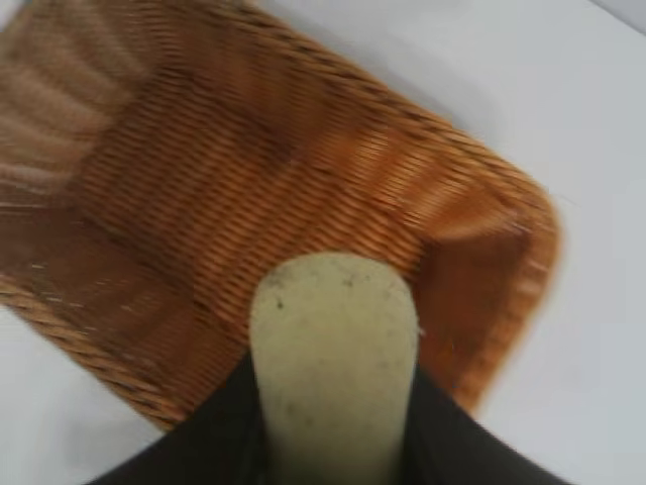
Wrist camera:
The camera sees the point at (x=520, y=332) at a depth of 23 centimeters.
The camera sees the point at (x=628, y=167) at a depth of 31 centimeters.
The camera sees the point at (x=107, y=107) at a depth of 30 centimeters.
The camera sees the point at (x=215, y=19) at a depth of 25 centimeters.
The camera sees the point at (x=360, y=95) at a depth of 23 centimeters.
The camera sees the point at (x=405, y=196) at a depth of 28 centimeters.
Relative to the camera, the point at (x=520, y=134) sits at a depth of 31 centimeters.
Straight-line distance, the point at (x=405, y=196) to the point at (x=107, y=107): 18 centimeters.
